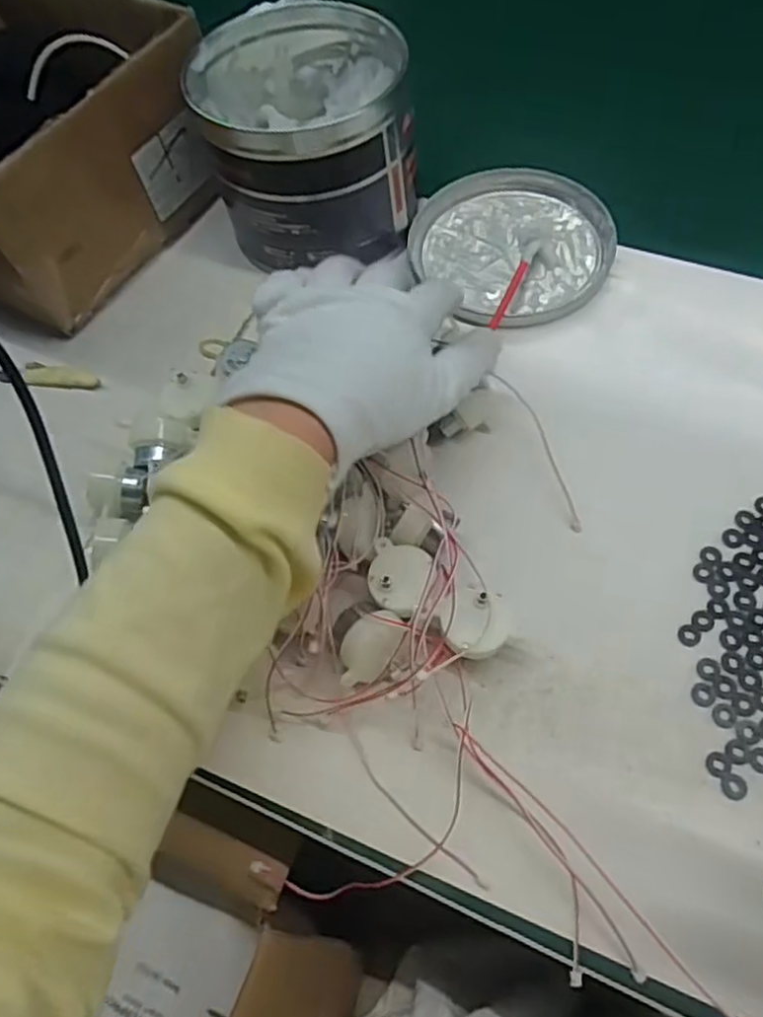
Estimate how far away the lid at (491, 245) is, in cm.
45.2
